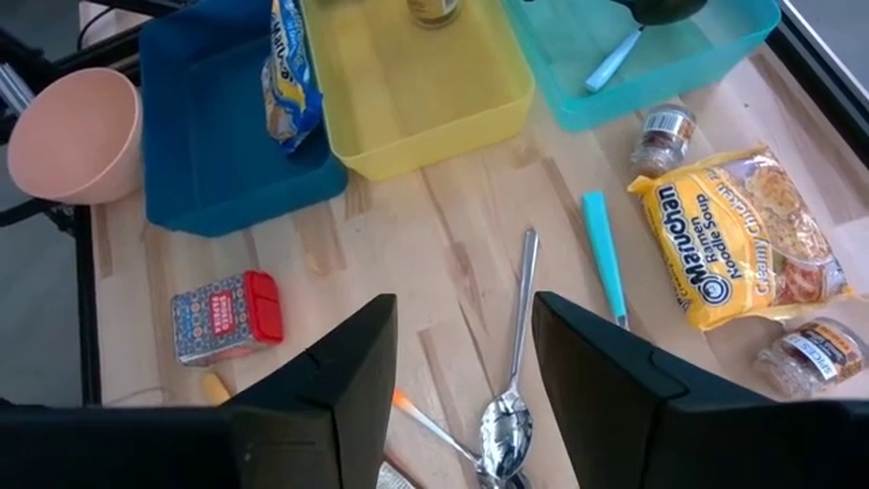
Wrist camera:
**After a horizontal flip of this frame, like a selfie preview, where would the ramen packet at (740, 238) appear: left or right?**
left

**Hand placement for shoving the blue-handled utensil at (611, 60) toward the gripper: left or right side of it, from the camera's view?**
right

**Sideways bump of the blue-handled utensil at (611, 60) with the gripper: trailing edge is right or left, camera view?**
left

